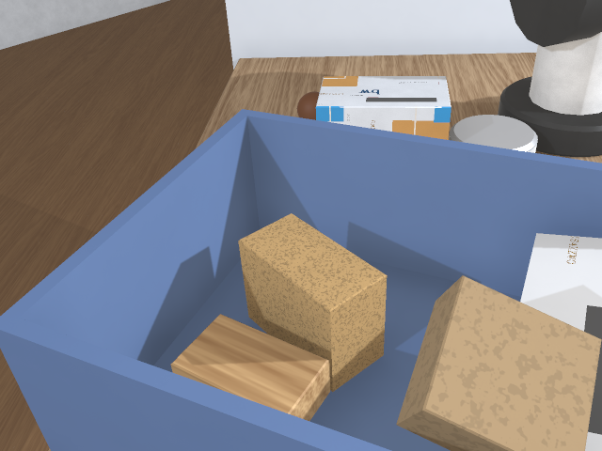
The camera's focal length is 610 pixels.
(1) How much distance lies between the block located at (256,367) and the box located at (499,376), point to point? I need it in inches. Roughly is fine.
Solution: about 7 inches
(2) How far back from the lens is the spot at pixel (221,434)? I need it in inches. Roughly is fine.
Solution: about 10 inches
(3) Find the distance between the block located at (256,367) and the camera. I need it in inches. Roughly is fine.
Solution: about 15 inches
(4) Estimate the distance between the camera and the box located at (499,376). I need it in inches. Roughly is fine.
Solution: about 10 inches
